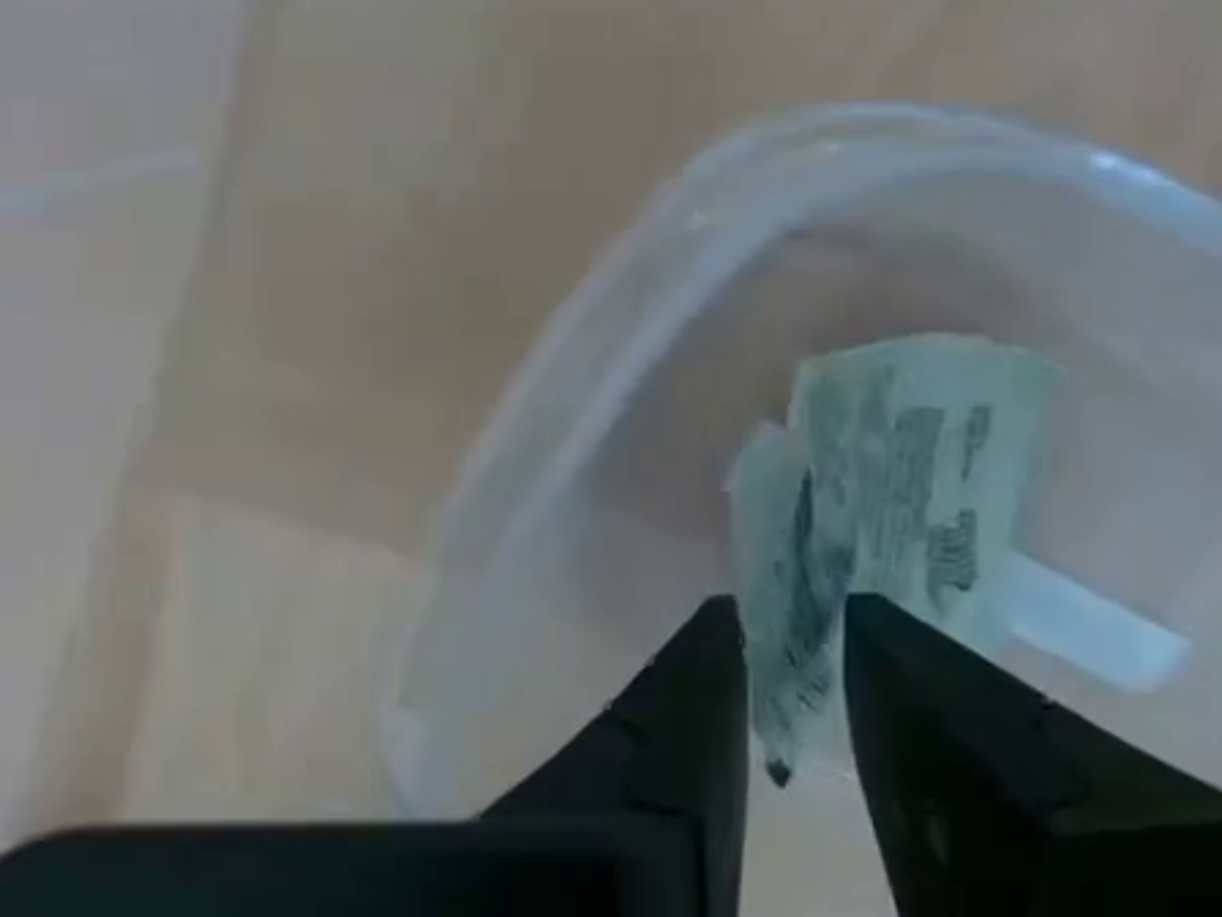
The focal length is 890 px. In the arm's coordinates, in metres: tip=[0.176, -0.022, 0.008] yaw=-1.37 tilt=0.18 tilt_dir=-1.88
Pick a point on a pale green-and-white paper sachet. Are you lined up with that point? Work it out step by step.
Pale green-and-white paper sachet: pixel (901, 487)
Where the gripper would land: (786, 621)
Offset right in the picture ≈ 0.015 m
Offset up in the picture ≈ 0.015 m
Picture right, in the arm's axes = (cos(yaw), sin(yaw)) = (cos(-1.37), sin(-1.37)) = (0.199, -0.980)
Picture up, in the arm's axes = (-sin(yaw), cos(yaw)) = (0.980, 0.199)
Move = offset right × picture right + offset up × picture up = 0.015 × (0.199, -0.980) + 0.015 × (0.980, 0.199) = (0.018, -0.012) m
Goal = tip + move = (0.176, -0.022) + (0.018, -0.012) = (0.194, -0.034) m
Length of the move = √(0.018² + (-0.012)²) = 0.022 m
Lined up (within 0.02 m)? 0.022 ≥ 0.02, so no
